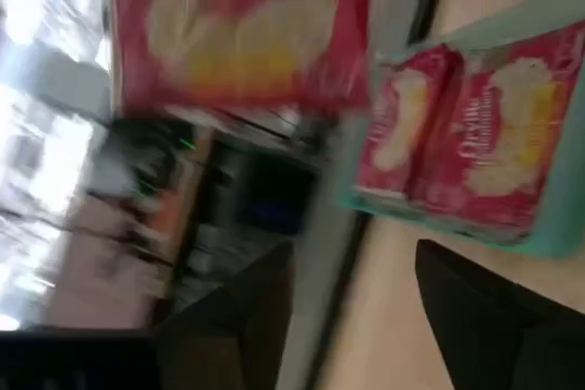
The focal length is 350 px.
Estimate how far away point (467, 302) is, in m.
0.075
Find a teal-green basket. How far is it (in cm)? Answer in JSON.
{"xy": [537, 16], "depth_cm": 25.6}
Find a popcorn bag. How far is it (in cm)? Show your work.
Pixel: (499, 136)
Edge pixels: (469, 234), (529, 38)
Size in the image = √((529 − 469)² + (234 − 38)²) = 205 px
Physical size ≈ 15.8 cm
Depth = focal length × physical size ÷ size in the image = 350 × 15.8 ÷ 205 = 27.0 cm
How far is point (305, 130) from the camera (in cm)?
300.3
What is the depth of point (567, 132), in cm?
20.6
